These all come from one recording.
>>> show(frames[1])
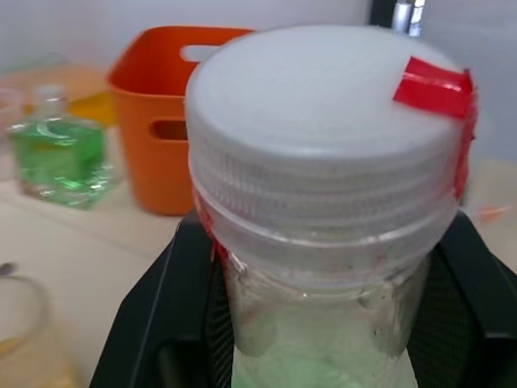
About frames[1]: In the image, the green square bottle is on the left.
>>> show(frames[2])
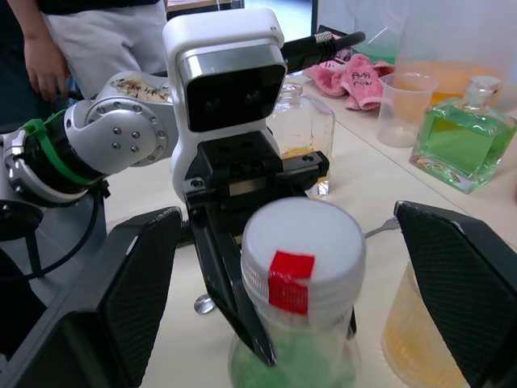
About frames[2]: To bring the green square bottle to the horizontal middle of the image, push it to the left.
